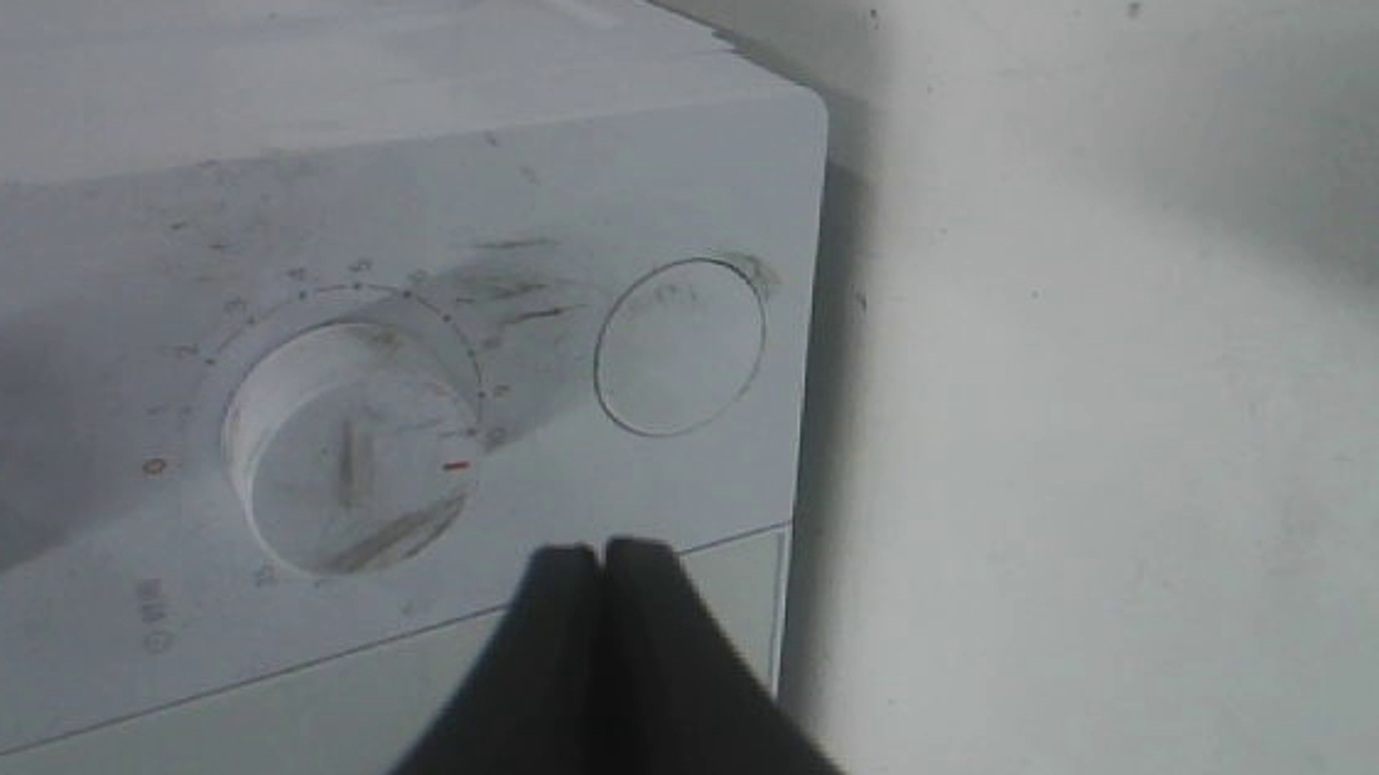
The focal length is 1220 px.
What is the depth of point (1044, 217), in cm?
20.2
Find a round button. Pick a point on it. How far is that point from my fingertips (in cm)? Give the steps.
Where the fingertips would meet: pixel (595, 632), depth ≈ 12.0 cm
Round button: pixel (678, 344), depth ≈ 22.8 cm
Ahead = object depth − fingertip depth = 22.8 − 12.0 = 10.8 cm
Right of the fingertips ≈ 1.6 cm
Down from the fingertips ≈ -2.5 cm
Total distance = √(ahead² + right² + down²) = √(10.8² + 1.6² + (-2.5)²) = 11.2 cm
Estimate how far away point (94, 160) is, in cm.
18.0
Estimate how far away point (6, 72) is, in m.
0.223
